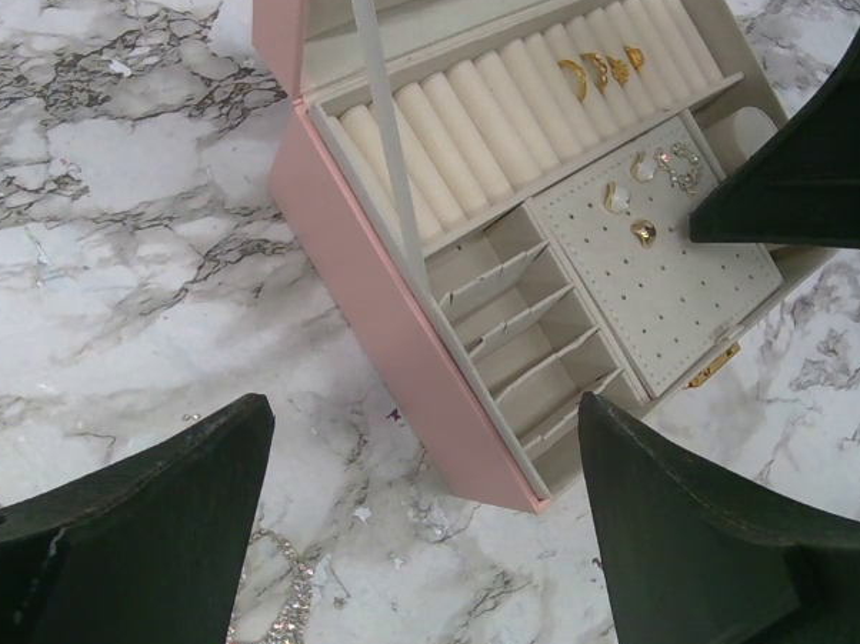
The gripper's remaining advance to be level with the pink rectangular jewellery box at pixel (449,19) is 17 cm.
